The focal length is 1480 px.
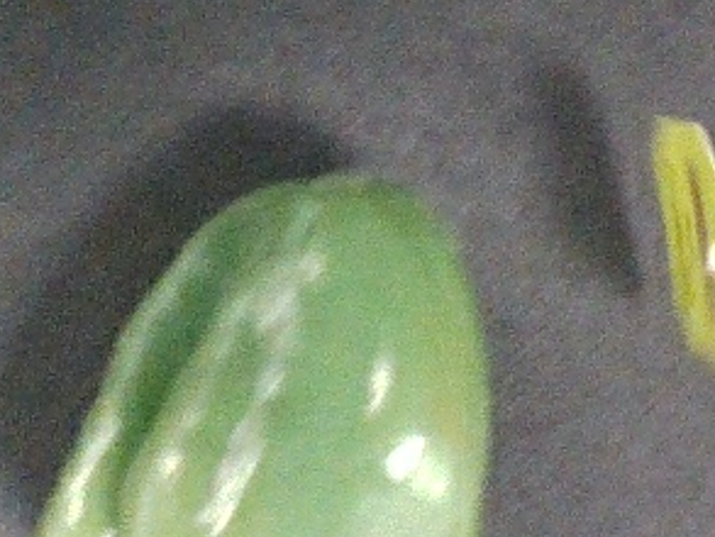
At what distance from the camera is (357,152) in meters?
0.193

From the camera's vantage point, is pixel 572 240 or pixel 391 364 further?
pixel 572 240

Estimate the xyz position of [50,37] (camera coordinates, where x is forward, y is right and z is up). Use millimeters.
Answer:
(195, -40, 30)

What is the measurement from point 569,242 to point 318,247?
0.044 meters

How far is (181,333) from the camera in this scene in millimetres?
166

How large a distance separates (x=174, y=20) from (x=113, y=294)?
0.120ft

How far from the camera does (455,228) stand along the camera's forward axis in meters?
0.192

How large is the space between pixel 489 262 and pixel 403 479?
0.046m

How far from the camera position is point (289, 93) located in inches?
7.60

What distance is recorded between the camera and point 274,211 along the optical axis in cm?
16.7

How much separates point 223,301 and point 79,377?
4.1 cm

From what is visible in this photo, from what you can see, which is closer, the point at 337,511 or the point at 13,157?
the point at 337,511

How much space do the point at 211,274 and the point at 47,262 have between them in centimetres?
3.6

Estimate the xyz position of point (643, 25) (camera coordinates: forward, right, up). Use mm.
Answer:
(189, 37, 31)

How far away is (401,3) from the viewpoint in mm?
191

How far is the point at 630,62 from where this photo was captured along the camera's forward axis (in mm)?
189

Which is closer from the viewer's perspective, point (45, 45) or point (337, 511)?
point (337, 511)

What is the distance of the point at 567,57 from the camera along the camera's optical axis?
0.190 meters

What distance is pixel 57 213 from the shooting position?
19.6 cm

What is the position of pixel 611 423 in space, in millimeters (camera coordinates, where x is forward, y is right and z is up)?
(191, 33, -20)
